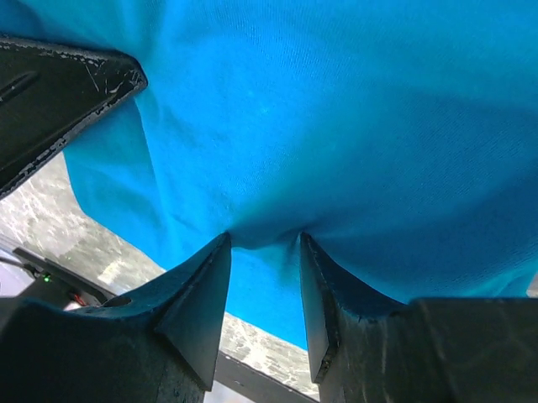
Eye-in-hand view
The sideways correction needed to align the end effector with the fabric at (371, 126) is 3.7 cm right.
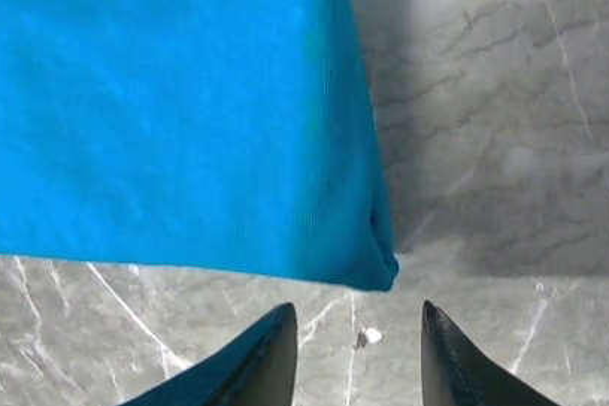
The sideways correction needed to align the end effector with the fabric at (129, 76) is 4.9 cm left.
